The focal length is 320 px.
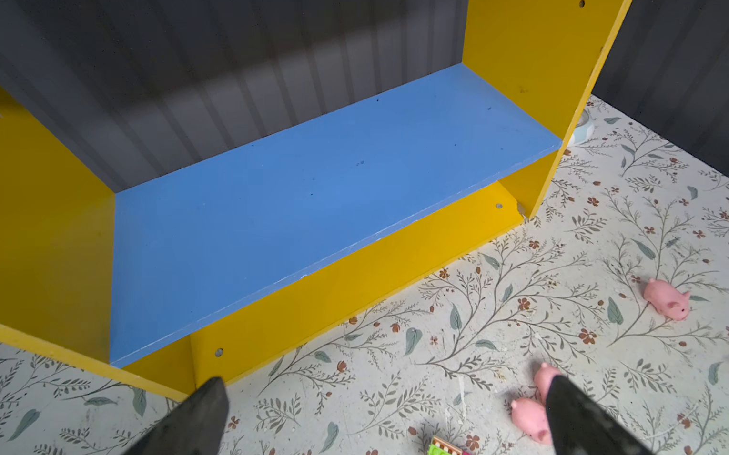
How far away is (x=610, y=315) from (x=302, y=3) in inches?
22.27

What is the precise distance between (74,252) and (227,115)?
297 millimetres

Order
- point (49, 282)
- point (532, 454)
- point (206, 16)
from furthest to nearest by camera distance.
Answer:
point (206, 16) → point (532, 454) → point (49, 282)

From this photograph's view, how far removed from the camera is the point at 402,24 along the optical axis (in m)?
0.533

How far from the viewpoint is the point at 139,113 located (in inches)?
18.54

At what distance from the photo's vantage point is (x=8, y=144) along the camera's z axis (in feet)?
0.895

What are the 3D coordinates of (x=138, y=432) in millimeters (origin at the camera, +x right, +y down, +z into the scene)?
(-250, 213, 388)

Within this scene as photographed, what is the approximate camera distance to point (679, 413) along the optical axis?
1.047 ft

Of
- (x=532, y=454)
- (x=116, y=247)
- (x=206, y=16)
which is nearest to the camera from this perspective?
(x=532, y=454)

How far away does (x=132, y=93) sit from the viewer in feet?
1.473

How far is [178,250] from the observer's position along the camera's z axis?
0.337 meters

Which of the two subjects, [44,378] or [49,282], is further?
[44,378]

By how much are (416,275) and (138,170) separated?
1.497 ft

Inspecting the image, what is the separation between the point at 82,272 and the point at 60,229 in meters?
0.037

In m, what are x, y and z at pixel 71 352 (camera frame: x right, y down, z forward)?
(-0.211, 0.084, 0.252)

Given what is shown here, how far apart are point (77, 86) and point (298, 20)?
0.292 metres

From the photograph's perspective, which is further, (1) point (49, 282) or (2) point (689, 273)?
(2) point (689, 273)

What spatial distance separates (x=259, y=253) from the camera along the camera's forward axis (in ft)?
1.059

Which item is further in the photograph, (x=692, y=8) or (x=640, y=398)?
(x=692, y=8)

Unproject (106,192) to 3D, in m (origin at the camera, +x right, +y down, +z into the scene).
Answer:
(-0.285, -0.037, 0.377)

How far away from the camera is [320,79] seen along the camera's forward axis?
0.543 meters

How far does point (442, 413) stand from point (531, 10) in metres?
0.420

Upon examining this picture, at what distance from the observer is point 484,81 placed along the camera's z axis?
1.431 feet
